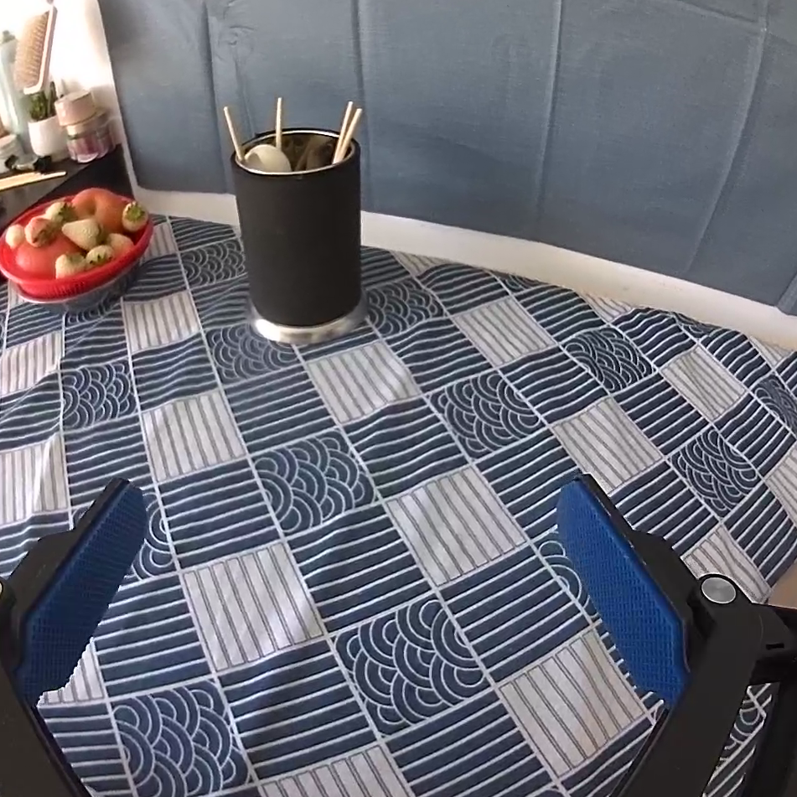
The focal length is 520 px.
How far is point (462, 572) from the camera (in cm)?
30.0
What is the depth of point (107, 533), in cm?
9.2
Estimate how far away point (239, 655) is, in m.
0.26
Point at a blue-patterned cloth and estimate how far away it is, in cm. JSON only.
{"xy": [353, 655], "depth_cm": 26.1}
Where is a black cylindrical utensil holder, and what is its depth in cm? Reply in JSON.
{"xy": [302, 217], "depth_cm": 38.6}
